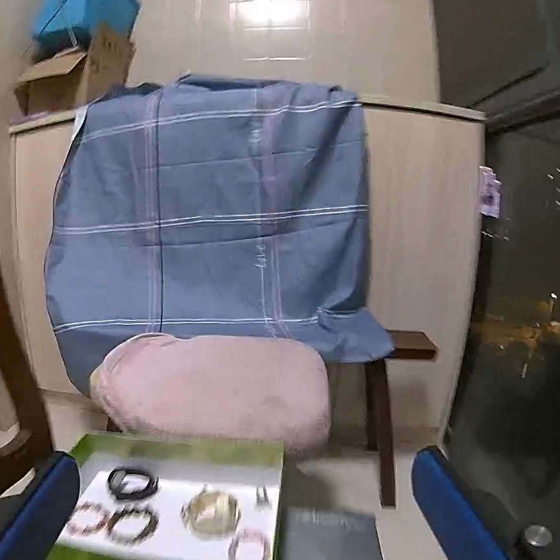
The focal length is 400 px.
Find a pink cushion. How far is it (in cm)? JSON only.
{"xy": [230, 387], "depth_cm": 63.7}
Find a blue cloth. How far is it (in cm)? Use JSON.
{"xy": [212, 205], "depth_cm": 109.5}
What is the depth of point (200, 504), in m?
0.46
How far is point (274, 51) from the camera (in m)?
1.30
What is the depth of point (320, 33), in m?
1.24
